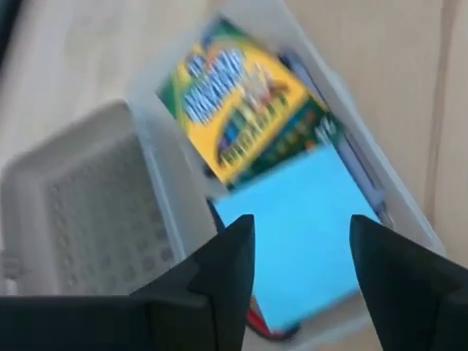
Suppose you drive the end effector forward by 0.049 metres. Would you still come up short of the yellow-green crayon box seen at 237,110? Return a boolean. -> true
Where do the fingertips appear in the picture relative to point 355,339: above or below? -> above
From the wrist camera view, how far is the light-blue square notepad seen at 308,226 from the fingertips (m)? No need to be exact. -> 0.06
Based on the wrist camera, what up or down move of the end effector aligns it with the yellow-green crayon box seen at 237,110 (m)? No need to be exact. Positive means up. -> +0.03
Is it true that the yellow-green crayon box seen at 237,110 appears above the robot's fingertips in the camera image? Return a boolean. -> true
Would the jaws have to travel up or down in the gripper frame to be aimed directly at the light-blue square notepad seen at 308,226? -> down
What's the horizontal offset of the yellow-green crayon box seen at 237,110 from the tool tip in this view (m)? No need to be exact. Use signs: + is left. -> +0.03
